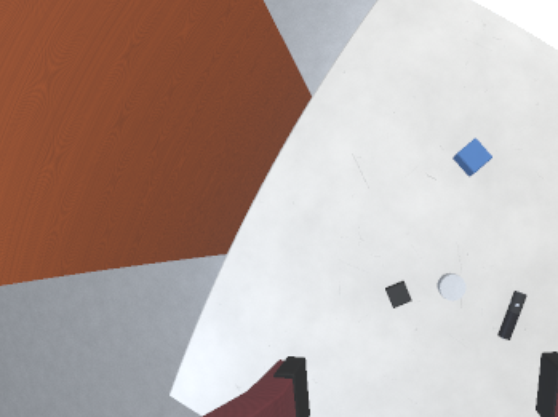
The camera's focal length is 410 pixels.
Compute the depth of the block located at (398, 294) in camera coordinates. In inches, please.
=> 14.2in
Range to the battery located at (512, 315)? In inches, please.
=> 13.2in
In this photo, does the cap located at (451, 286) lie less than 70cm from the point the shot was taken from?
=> yep
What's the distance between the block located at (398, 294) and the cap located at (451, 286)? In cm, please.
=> 5.2cm
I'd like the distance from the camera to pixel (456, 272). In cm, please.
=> 36.7cm
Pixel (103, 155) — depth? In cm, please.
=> 59.6cm
